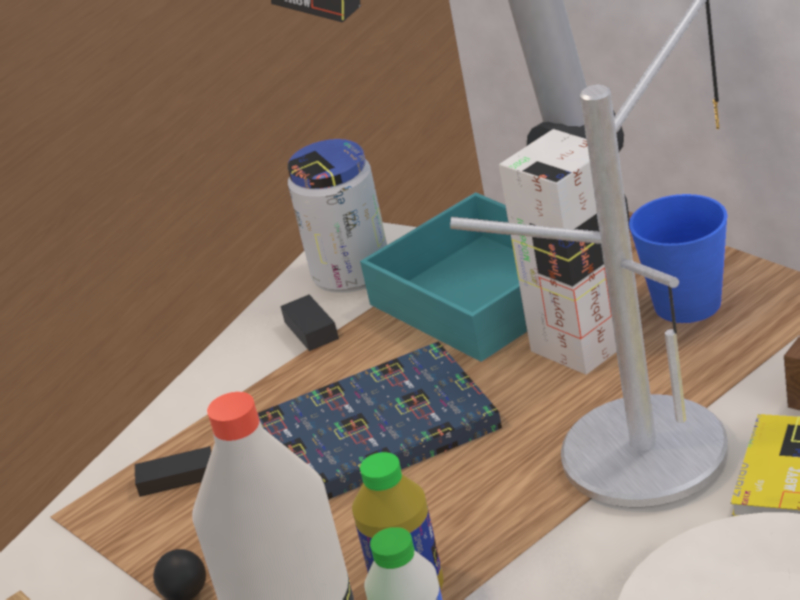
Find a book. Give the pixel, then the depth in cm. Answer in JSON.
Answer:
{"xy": [383, 416], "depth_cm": 156.9}

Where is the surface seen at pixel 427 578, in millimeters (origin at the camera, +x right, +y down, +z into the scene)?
(20, 200, 1272)

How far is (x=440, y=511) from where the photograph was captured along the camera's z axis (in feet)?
4.839

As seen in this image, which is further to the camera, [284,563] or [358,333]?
[358,333]

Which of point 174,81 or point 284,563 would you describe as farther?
point 174,81

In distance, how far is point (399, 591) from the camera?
4.140 feet

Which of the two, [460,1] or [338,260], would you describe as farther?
[460,1]

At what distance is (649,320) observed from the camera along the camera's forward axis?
165.1 cm

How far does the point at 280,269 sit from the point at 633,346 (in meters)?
2.053

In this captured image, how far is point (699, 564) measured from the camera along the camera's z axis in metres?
1.351

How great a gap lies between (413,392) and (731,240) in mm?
631

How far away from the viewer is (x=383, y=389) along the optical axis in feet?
5.260

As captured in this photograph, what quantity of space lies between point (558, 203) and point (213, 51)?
2.960m

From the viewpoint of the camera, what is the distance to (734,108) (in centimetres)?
197.0

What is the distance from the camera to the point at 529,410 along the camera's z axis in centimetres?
156.9

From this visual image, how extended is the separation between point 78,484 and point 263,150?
90.86 inches

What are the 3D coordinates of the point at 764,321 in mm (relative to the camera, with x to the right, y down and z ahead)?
(333, 20, 1616)

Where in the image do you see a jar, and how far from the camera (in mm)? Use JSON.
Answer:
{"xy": [335, 211], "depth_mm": 1738}

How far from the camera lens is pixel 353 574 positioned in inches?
56.26
